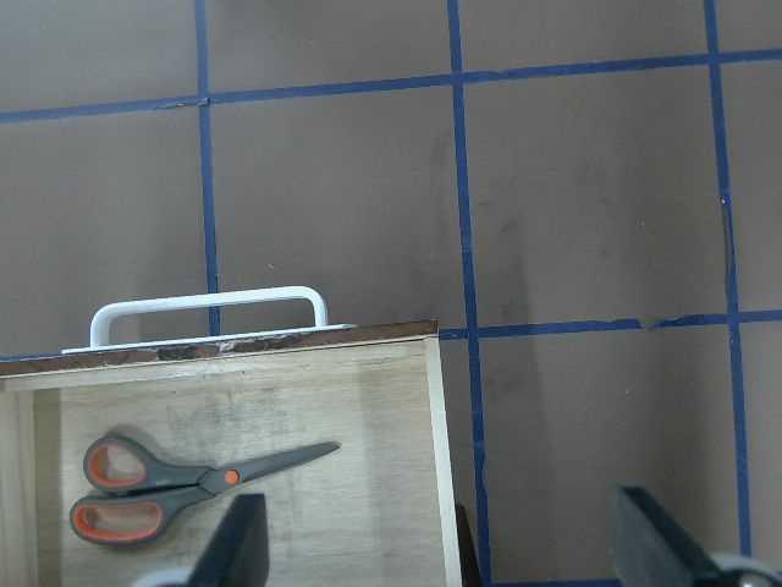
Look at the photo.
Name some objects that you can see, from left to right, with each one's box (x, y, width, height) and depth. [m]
wooden drawer: [0, 323, 461, 264], 0.404 m
gray and orange scissors: [70, 435, 270, 110], 0.409 m

